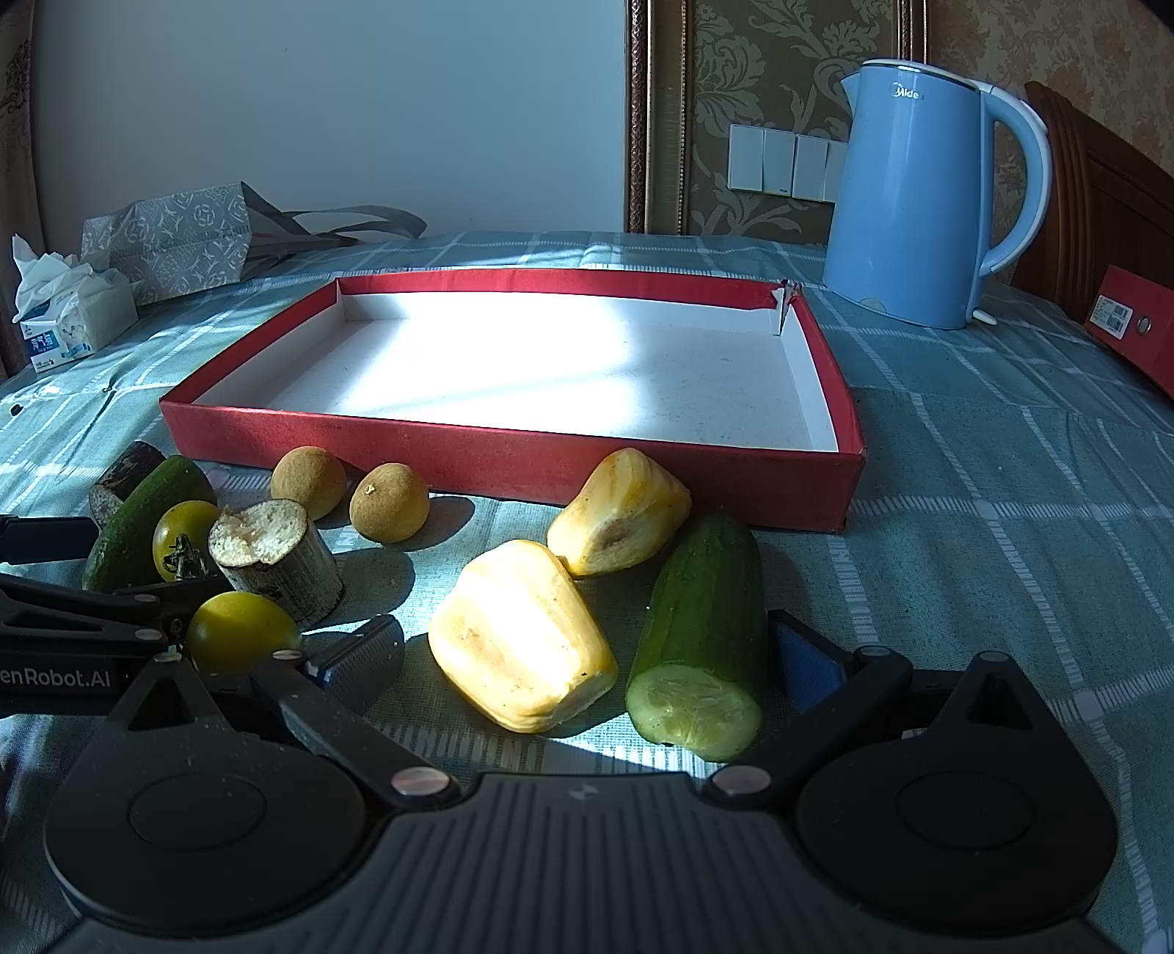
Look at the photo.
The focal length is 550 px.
Would you mind estimating how wide the peeled yellow jackfruit pod seen at <515, 637> is? No need to be exact. Tell me briefly.
=> 4 cm or so.
Need depth of the peeled yellow jackfruit pod seen at <515, 637> from the camera. No need to be exact. Tell me briefly.
=> Estimated at 13 cm.
The peeled yellow jackfruit pod seen at <515, 637> is how far from the shallow red box seen at <499, 382>? No need to be exact. Tell me briefly.
=> Approximately 17 cm.
Which one's further back, the blue electric kettle or the shallow red box seen at <499, 382>? Tell me briefly.
=> the blue electric kettle
